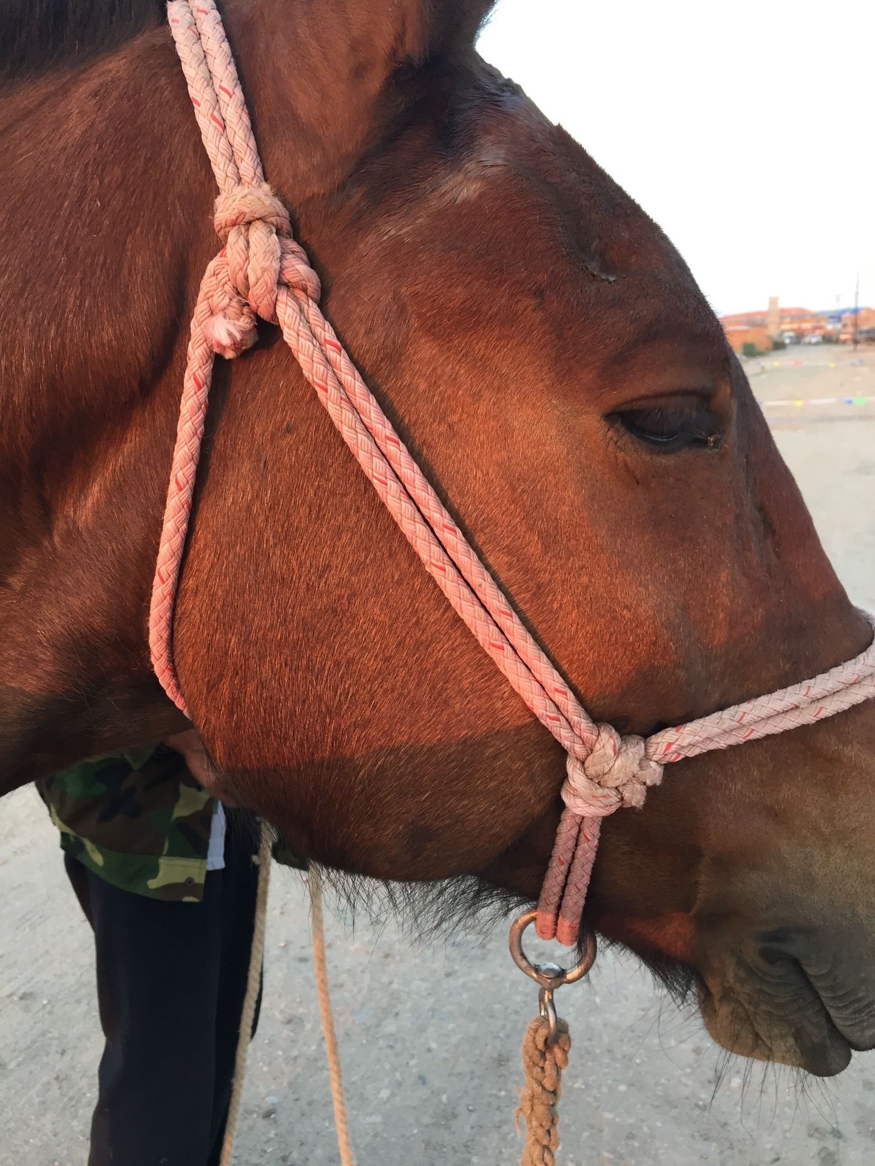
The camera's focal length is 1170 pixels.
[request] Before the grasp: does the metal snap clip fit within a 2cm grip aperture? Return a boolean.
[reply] false
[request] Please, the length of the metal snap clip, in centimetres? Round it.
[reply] Around 6cm, longest side.
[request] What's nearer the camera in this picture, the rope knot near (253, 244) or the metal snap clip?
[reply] The rope knot sits closer.
